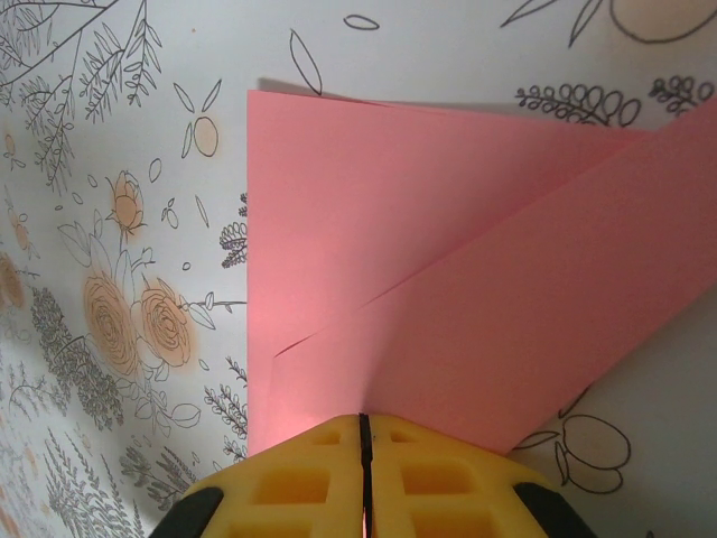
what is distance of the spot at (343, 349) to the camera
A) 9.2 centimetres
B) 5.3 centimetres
A)
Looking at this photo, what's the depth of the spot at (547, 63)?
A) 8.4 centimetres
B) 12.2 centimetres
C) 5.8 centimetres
C)
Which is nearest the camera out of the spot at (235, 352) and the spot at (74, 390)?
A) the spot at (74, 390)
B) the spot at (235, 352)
B)
